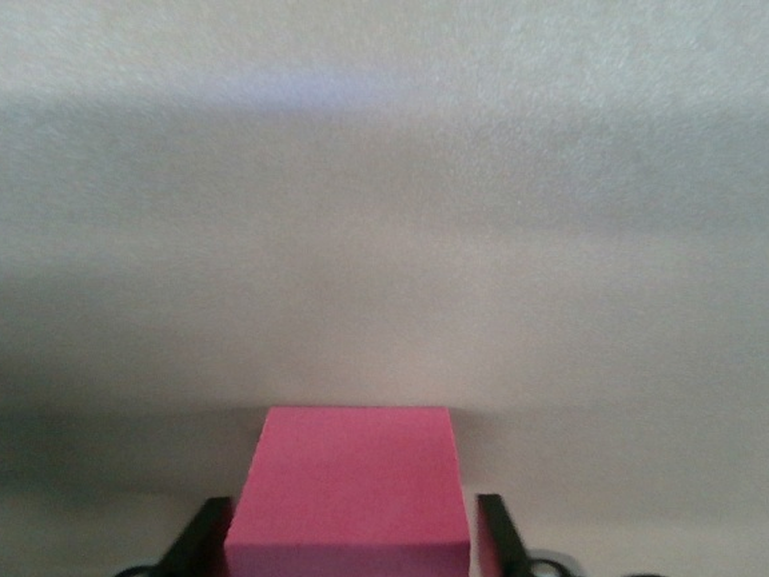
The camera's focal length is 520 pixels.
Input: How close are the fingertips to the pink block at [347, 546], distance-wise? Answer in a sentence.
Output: The straight-line distance between the gripper tips and the pink block at [347, 546] is 4.9 centimeters.
